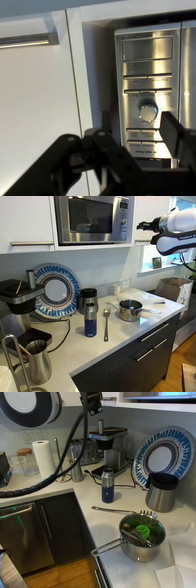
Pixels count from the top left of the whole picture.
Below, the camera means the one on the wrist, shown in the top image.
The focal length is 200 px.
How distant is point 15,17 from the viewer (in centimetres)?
28.2

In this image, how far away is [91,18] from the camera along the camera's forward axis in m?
0.26

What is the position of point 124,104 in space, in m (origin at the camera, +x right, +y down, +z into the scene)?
(0.039, 0.010, 0.302)

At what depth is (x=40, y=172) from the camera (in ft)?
0.29

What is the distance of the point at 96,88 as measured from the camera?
320 millimetres

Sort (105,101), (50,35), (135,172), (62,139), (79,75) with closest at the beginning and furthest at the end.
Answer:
(135,172), (62,139), (50,35), (79,75), (105,101)

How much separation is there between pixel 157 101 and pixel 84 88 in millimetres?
109

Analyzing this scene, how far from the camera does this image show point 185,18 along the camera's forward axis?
0.28 meters

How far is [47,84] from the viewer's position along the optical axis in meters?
0.30

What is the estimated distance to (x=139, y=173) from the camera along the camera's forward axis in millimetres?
81

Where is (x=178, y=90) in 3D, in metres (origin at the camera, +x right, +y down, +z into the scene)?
(0.112, -0.011, 0.280)

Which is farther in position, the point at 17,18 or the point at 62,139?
the point at 17,18

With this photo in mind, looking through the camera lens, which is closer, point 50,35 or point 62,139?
point 62,139

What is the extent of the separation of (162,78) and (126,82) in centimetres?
5.0

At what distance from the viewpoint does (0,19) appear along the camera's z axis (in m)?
0.29

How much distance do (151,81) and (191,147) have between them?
0.19 m

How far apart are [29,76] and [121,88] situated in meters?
0.14
